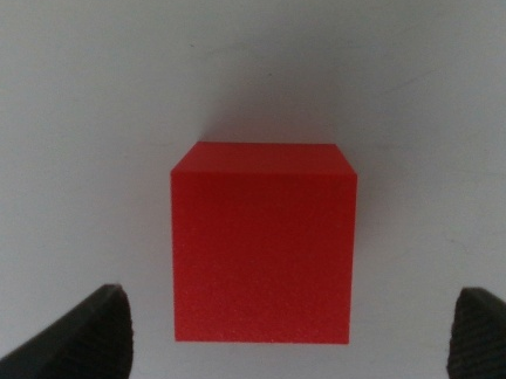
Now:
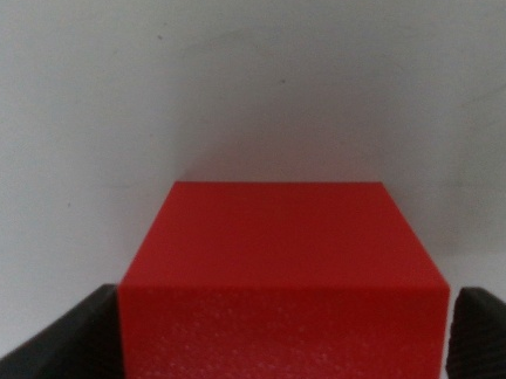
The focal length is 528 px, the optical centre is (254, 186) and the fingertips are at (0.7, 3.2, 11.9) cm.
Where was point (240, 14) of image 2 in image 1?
[243, 31]
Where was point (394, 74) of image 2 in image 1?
[341, 71]
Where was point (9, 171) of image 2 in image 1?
[88, 133]
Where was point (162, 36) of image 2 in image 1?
[193, 45]
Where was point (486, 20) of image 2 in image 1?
[399, 37]
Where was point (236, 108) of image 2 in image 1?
[239, 92]
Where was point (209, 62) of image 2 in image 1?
[222, 62]
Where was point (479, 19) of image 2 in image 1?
[394, 36]
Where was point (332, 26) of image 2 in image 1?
[300, 39]
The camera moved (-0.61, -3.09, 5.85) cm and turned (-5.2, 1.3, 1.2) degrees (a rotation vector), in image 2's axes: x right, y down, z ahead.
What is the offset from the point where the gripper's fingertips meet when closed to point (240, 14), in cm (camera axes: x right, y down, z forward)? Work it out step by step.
Match in image 1: (243, 31)
Lens distortion: small
Corrected for the turn = (243, 31) rotated by (5.2, -1.3, -1.2) degrees = (227, -22)
Disparity in y = -22 - 14 = -36 px
Pixels from centre = -22 - 186 = -208 px
Depth = (focal length * move down - pixels from centre * move ahead) / disparity = (528 * (-3.09) - (-208) * 5.85) / (-36) = (-1631.52 - (-1216.8)) / (-36) = -414.72 / (-36) = 11.5 cm
Right of the camera = (x - centre x) * depth / focal length = (240 - 254) * 11.5 / 528 = -0.3 cm
Down from the camera = (y - centre y) * depth / focal length = (14 - 186) * 11.5 / 528 = -3.7 cm
Offset = (right, down, depth) - fingertips = (-0.3, -3.7, 11.5) - (0.7, 3.2, 11.9) = (-1.0, -6.9, -0.4) cm
Between the fingers? no
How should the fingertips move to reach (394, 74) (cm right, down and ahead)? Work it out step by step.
Match in image 1: (341, 71)
Lens distortion: small
Corrected for the turn = (341, 71) rotated by (5.2, -1.3, -1.2) degrees = (328, 18)
Disparity in x = 328 - 394 = -66 px
Pixels from centre = 328 - 254 = 74 px
Depth = (focal length * move right - pixels from centre * move ahead) / disparity = (528 * (-0.61) - 74 * 5.85) / (-66) = (-322.08 - 432.9) / (-66) = -754.98 / (-66) = 11.4 cm
Right of the camera = (x - centre x) * depth / focal length = (394 - 254) * 11.4 / 528 = 3.0 cm
Down from the camera = (y - centre y) * depth / focal length = (74 - 186) * 11.4 / 528 = -2.4 cm
Offset = (right, down, depth) - fingertips = (3.0, -2.4, 11.4) - (0.7, 3.2, 11.9) = (2.3, -5.6, -0.5) cm
Between the fingers? no
